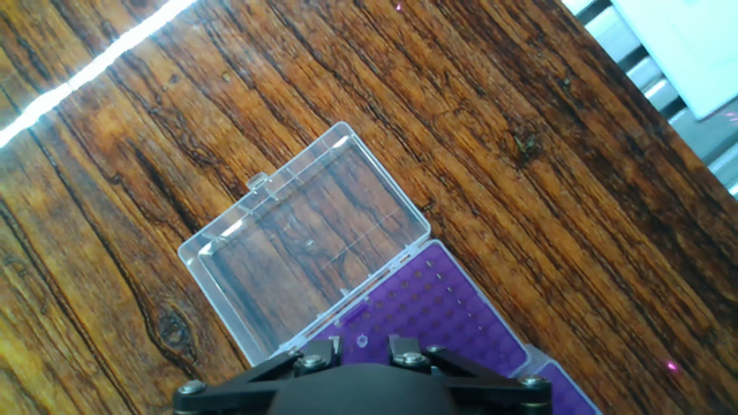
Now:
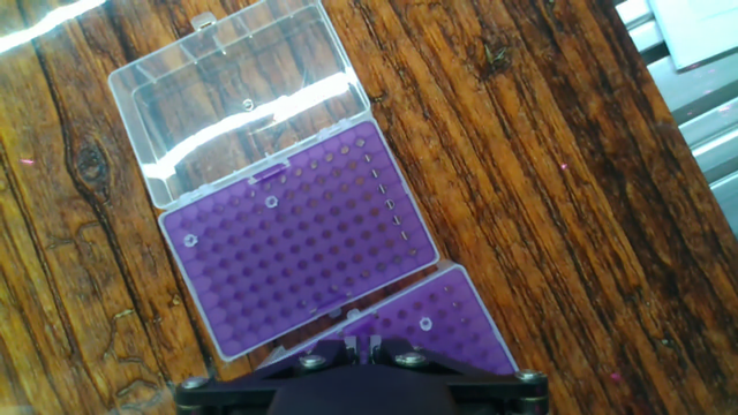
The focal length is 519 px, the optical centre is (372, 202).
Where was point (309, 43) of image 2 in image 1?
[352, 171]
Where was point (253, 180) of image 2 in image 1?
[339, 323]
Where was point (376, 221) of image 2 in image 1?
[463, 336]
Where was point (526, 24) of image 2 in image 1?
[548, 109]
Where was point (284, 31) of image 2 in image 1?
[326, 166]
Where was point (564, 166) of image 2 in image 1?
[615, 231]
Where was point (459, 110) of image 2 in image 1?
[504, 200]
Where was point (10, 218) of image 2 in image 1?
[108, 397]
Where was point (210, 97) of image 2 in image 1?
[272, 242]
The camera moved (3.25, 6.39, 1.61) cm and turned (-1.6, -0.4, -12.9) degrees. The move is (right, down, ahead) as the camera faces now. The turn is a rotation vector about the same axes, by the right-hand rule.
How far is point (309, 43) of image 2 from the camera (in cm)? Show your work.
Same point in image 1: (352, 171)
Lens distortion: small
Without the rotation = (352, 171) rotated by (1.6, 0.4, 12.9) degrees = (365, 153)
Disparity in y = 153 - 43 = 110 px
Pixels from centre = 153 - 202 = -49 px
Depth = (focal length * move down - pixels from centre * move ahead) / disparity = (519 * 6.39 - (-49) * 1.61) / 110 = (3316.41 - (-78.89)) / 110 = 3395.3 / 110 = 30.9 cm
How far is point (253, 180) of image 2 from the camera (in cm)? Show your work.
Same point in image 1: (339, 323)
Lens distortion: small
Without the rotation = (339, 323) rotated by (1.6, 0.4, 12.9) degrees = (318, 298)
Disparity in y = 298 - 180 = 118 px
Pixels from centre = 298 - 202 = 96 px
Depth = (focal length * move down - pixels from centre * move ahead) / disparity = (519 * 6.39 - 96 * 1.61) / 118 = (3316.41 - 154.56) / 118 = 3161.85 / 118 = 26.8 cm
